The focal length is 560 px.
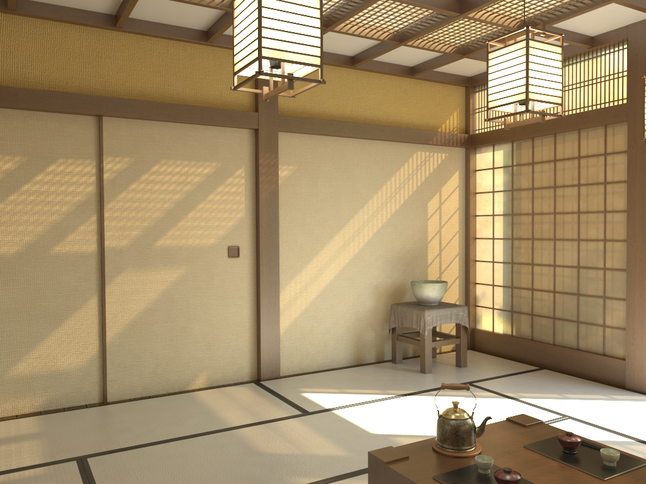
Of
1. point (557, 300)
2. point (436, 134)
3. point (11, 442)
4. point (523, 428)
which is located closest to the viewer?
point (523, 428)

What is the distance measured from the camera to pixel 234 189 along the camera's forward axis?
4.88 meters

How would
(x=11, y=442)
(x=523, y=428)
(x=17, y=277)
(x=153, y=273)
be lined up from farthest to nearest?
(x=153, y=273), (x=17, y=277), (x=11, y=442), (x=523, y=428)

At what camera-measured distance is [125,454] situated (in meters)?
3.35

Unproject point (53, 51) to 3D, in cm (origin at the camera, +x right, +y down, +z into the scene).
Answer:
(-200, -141, 414)

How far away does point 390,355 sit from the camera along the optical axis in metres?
5.74

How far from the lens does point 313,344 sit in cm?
529

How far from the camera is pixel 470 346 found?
6186 millimetres

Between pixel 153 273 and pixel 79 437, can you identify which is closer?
pixel 79 437

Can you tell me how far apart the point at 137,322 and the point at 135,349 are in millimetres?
218

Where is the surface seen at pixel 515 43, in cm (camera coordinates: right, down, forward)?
(79, -81, 230)

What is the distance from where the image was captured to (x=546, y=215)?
17.7 feet

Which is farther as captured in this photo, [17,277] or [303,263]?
[303,263]

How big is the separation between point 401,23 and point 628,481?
350 cm

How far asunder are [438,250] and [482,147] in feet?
4.01

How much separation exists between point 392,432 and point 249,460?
38.5 inches

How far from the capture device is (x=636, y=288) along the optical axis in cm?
454

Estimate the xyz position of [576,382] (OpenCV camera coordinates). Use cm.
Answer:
(218, 121, 481)

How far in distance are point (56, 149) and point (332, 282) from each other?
2636 mm

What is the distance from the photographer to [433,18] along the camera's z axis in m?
4.35

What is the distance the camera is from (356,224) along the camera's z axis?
18.1 ft

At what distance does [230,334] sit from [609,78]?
3945mm
